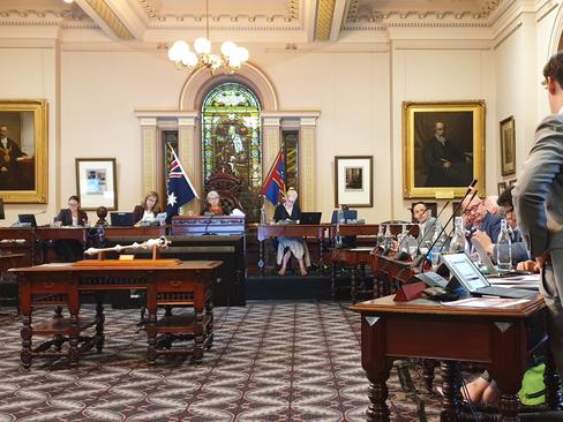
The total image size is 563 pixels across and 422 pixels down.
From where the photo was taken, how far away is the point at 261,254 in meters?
11.5

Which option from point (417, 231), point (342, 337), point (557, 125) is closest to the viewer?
point (557, 125)

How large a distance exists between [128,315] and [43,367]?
330cm

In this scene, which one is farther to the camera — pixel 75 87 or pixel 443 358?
pixel 75 87

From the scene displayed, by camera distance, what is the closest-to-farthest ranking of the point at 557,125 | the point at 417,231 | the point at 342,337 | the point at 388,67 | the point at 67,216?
the point at 557,125, the point at 342,337, the point at 417,231, the point at 67,216, the point at 388,67

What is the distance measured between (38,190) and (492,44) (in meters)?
9.72

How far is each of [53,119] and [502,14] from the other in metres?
9.12

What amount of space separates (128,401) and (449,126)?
34.6ft

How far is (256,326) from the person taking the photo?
766 centimetres

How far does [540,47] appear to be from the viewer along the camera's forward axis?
10992 mm

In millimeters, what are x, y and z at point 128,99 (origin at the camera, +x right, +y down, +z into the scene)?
(-3199, -2329, 13675)

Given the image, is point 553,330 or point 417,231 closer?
point 553,330

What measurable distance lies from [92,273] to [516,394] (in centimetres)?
409

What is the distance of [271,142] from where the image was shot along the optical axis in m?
13.8

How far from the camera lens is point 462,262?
2.81 m

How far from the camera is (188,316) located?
6191 millimetres

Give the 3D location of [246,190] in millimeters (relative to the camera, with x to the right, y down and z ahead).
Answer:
(-750, -429, 13944)

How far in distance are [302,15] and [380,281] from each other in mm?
7118

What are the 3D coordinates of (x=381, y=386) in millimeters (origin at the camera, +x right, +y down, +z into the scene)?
(378, 668, 2494)

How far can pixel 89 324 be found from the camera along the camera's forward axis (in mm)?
5945

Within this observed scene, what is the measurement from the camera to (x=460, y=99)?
13.5m

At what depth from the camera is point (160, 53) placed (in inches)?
539

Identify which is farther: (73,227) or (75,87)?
(75,87)
